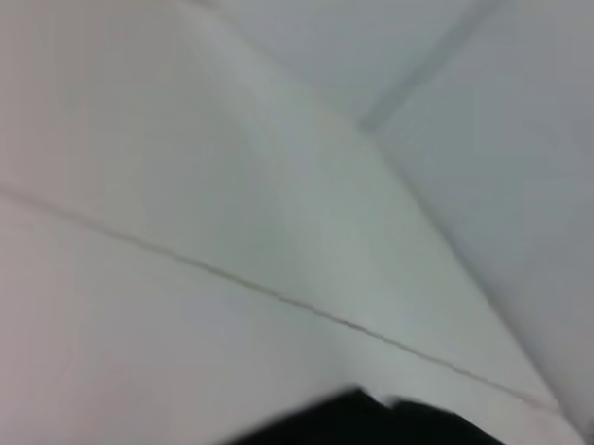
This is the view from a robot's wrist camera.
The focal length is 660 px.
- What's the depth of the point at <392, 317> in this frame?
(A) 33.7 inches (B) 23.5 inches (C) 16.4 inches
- (B) 23.5 inches
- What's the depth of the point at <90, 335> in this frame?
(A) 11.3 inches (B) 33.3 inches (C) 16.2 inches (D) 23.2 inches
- (A) 11.3 inches
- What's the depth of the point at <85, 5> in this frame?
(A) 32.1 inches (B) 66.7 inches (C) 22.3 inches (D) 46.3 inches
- (C) 22.3 inches
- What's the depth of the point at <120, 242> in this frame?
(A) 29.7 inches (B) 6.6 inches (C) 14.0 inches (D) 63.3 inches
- (C) 14.0 inches
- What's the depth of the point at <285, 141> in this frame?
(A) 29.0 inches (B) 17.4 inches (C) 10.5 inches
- (A) 29.0 inches
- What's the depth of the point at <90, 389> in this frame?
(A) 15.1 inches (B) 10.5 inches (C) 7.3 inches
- (B) 10.5 inches
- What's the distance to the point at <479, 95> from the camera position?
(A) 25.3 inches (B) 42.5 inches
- (B) 42.5 inches
